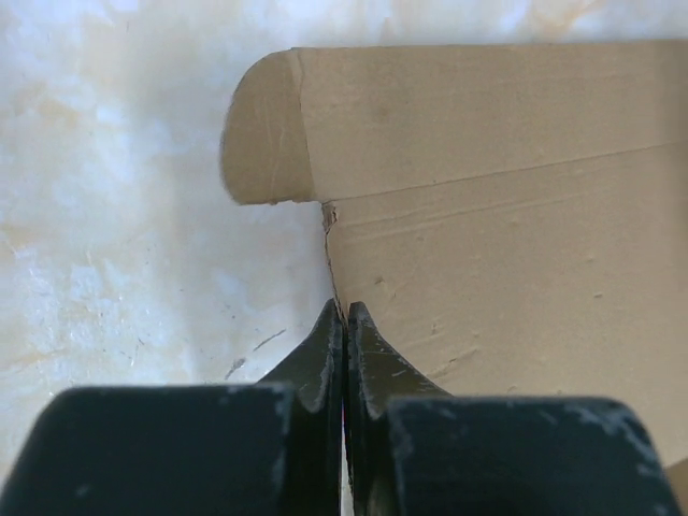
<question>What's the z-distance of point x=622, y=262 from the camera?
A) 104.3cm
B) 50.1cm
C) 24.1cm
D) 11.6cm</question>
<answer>C)</answer>
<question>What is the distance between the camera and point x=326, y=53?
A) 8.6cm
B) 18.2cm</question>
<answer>B)</answer>
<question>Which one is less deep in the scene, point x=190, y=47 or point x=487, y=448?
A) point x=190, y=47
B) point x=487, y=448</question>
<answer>B)</answer>
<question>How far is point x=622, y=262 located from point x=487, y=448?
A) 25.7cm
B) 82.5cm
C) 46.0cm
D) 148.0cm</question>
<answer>A)</answer>
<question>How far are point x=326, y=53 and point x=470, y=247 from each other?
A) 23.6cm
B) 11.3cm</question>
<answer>B)</answer>
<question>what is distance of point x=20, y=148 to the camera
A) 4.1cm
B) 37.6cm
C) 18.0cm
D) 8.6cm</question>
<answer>C)</answer>
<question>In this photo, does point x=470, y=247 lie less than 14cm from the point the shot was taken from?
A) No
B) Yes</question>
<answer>A)</answer>
